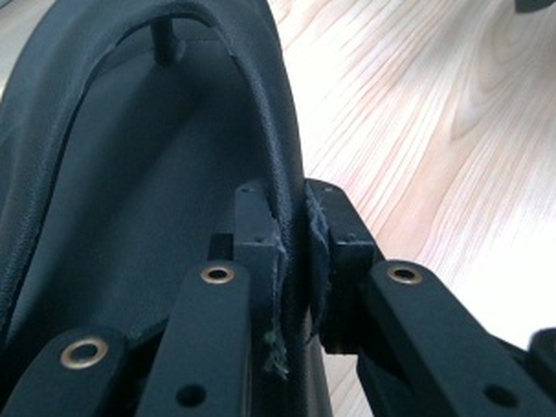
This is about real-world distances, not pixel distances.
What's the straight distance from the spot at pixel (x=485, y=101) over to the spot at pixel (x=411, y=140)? 6.2cm
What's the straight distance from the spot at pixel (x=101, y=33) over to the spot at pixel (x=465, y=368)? 9.7cm
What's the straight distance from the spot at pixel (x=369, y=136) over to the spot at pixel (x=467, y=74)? 8.9cm
